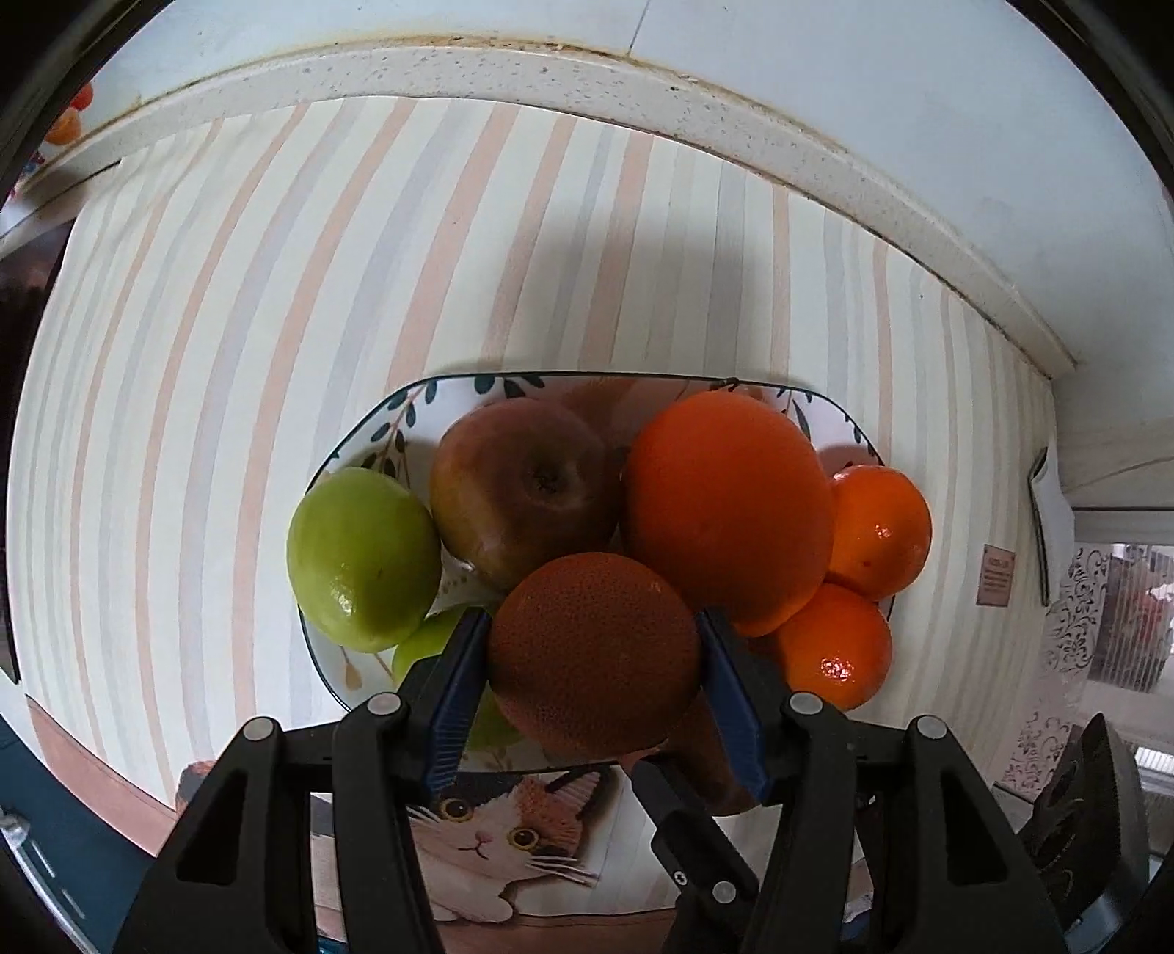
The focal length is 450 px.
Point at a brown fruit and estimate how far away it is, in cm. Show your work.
Position in the image: (523, 488)
Edges: (437, 524), (607, 449)
Size in the image = sqrt((607 - 437)^2 + (524 - 449)^2) = 186 px
True size ≈ 5.6 cm
Depth = focal length * true size / size in the image = 450 * 5.6 / 186 = 13.5 cm
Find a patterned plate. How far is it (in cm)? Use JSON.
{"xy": [397, 439], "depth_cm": 16.1}
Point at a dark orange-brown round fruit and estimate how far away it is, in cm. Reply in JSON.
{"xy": [593, 643], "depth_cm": 9.6}
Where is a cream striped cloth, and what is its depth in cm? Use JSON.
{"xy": [266, 273], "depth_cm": 16.5}
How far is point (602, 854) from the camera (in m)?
0.192
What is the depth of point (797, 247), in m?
0.222
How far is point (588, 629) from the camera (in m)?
0.098
